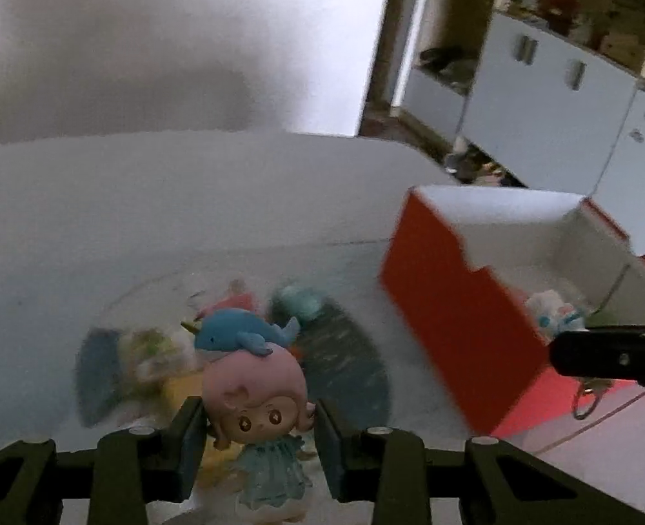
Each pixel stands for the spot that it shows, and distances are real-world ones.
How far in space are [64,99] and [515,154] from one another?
2.029 m

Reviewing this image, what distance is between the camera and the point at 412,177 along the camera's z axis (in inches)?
27.06

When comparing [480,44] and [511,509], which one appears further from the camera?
[480,44]

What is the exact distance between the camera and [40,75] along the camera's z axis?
99.6 cm

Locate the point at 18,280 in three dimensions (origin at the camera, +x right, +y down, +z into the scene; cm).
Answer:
(-26.9, 1.3, 36.6)

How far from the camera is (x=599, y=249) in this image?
1.640 feet

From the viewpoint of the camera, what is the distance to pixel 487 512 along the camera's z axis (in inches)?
2.78

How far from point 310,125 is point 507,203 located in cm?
103.2

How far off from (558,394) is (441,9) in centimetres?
296.2

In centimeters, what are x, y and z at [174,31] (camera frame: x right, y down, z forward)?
(-35.7, -59.1, 107.5)

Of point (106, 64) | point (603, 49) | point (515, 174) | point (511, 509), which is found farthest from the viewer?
point (515, 174)

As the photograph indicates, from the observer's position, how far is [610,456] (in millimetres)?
319

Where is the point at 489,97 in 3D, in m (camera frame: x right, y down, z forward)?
(0.903, -0.876, 2.356)

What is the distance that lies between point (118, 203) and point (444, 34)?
9.389ft

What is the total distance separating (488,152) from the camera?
242.6 cm

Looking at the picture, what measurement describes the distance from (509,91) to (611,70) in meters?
0.630

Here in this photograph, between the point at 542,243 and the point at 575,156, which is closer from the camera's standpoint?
the point at 542,243

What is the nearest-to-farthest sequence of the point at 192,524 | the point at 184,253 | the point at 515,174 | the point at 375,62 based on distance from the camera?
1. the point at 192,524
2. the point at 184,253
3. the point at 515,174
4. the point at 375,62

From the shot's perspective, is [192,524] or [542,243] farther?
[542,243]

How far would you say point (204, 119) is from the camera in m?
1.261

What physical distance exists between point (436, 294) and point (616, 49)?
2095mm

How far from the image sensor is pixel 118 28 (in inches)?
40.35

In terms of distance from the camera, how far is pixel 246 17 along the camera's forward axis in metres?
1.125
